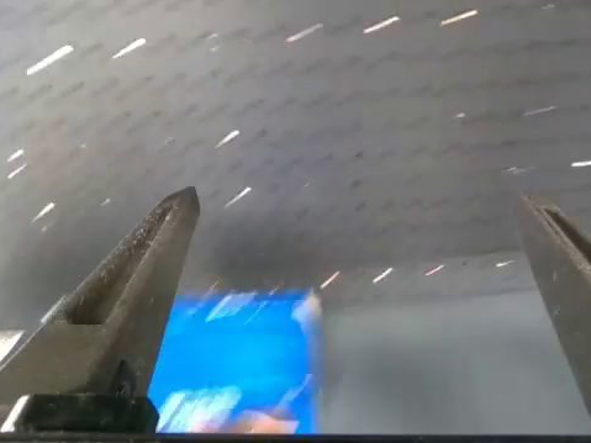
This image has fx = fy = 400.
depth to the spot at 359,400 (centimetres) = 33.0
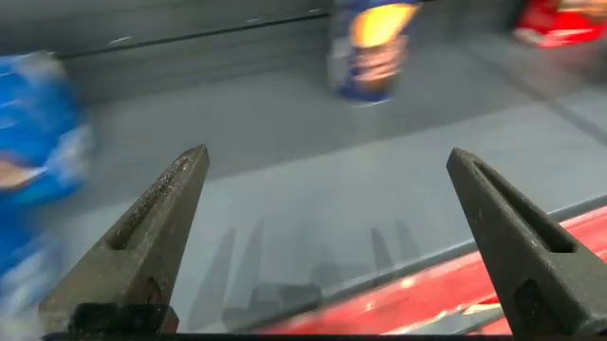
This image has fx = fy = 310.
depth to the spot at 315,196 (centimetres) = 25.3
